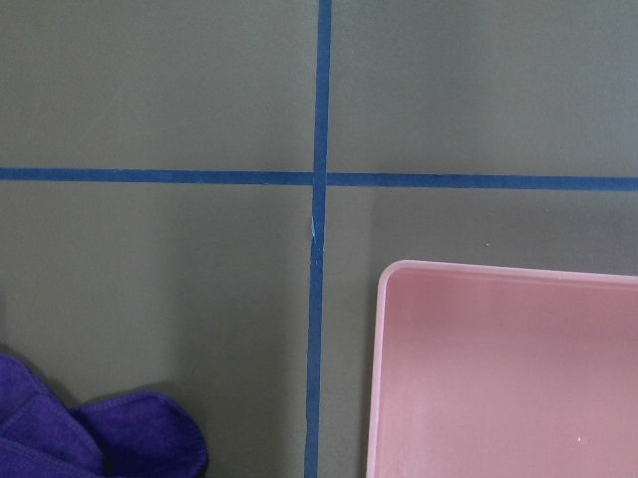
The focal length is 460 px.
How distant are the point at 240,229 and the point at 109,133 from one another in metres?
0.13

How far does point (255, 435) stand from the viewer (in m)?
0.35

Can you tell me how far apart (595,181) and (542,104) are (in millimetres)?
70

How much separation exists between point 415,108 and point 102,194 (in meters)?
0.25

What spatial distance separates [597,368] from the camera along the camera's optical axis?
1.101 feet

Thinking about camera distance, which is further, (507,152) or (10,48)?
(10,48)

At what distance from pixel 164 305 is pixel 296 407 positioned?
12.9 centimetres

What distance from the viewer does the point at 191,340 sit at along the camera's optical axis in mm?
358

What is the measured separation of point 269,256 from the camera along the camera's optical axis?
0.35 m

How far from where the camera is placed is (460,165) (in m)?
0.35

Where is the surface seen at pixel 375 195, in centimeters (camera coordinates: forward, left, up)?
(35.1, -4.2, 3.2)

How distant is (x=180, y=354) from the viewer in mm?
359

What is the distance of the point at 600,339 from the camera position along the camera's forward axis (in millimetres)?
336

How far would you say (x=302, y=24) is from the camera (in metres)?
0.36

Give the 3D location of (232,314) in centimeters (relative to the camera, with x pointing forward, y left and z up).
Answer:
(35.7, 6.8, -5.9)

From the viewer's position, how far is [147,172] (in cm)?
36.2

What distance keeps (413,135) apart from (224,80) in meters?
0.15

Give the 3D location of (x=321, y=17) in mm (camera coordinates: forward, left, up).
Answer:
(355, -1, 170)

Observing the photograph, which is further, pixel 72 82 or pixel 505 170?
pixel 72 82

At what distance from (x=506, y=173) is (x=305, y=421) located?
241 mm
